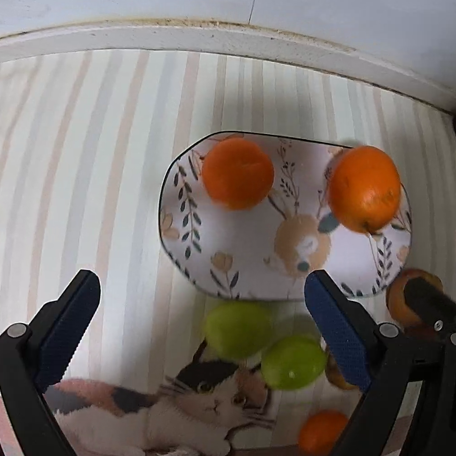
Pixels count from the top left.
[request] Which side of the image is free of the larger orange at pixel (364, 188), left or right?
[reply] left
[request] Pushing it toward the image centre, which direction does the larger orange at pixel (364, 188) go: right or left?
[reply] left
